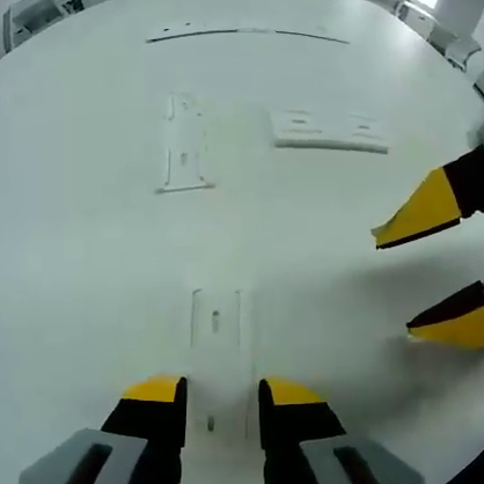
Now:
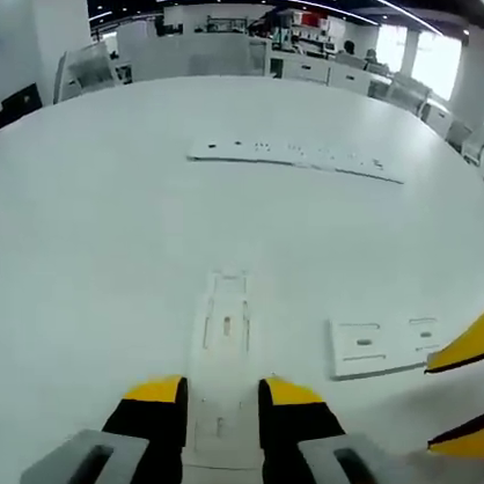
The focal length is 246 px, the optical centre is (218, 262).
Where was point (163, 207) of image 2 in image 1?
[129, 72]
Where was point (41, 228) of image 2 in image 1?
[29, 122]
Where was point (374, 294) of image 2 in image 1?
[310, 98]
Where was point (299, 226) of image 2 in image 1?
[240, 62]
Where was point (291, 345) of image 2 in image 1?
[236, 125]
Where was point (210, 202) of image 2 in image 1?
[166, 60]
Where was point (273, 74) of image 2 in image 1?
out of view
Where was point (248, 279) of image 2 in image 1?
[199, 94]
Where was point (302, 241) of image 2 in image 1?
[243, 70]
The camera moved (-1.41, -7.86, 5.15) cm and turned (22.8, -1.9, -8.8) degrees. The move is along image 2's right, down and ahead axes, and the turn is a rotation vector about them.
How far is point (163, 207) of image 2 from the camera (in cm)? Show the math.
Same point in image 1: (129, 72)
Lens distortion: too large to triangulate
Estimated depth ≈ 21.6 cm
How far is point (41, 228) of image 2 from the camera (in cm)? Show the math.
Same point in image 1: (29, 122)
Lens distortion: too large to triangulate
Estimated depth ≈ 20.9 cm
